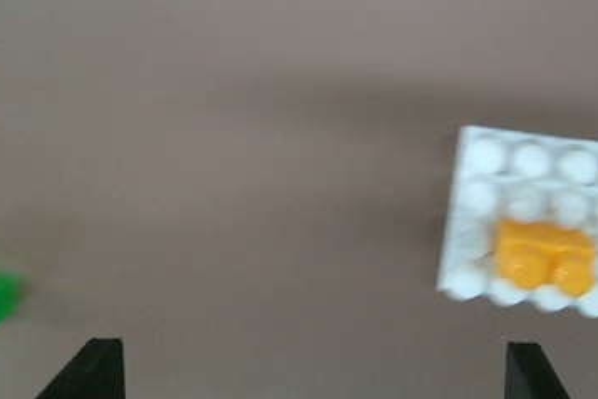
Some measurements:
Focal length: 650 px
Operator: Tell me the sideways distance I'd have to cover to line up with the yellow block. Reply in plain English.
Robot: Taken left-right from the claw, the yellow block is located 0.130 metres to the right.
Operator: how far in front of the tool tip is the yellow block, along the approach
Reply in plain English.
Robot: The approach depth from the fingertips to the yellow block is about 0.264 metres.
